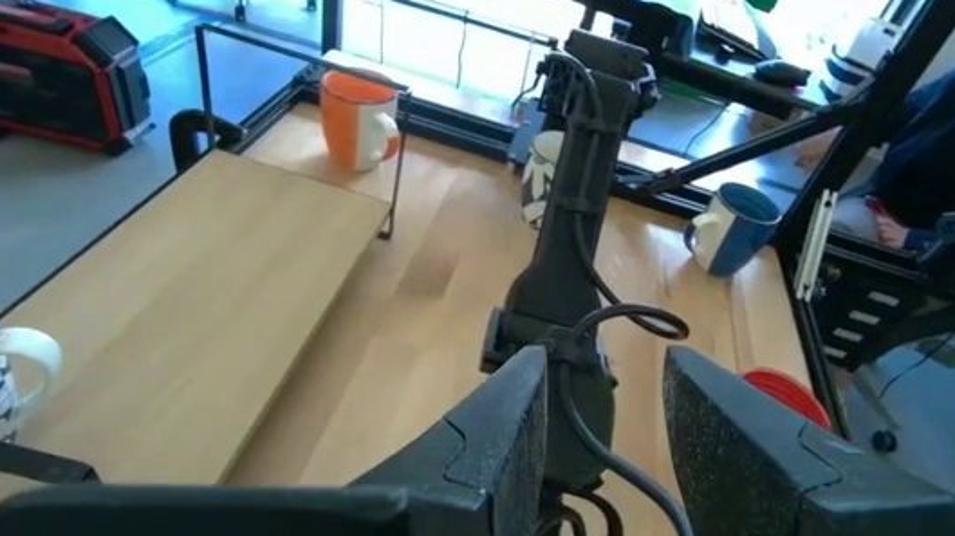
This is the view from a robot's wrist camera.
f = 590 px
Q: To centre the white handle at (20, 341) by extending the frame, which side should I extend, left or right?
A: Left
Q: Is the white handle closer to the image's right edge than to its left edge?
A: No
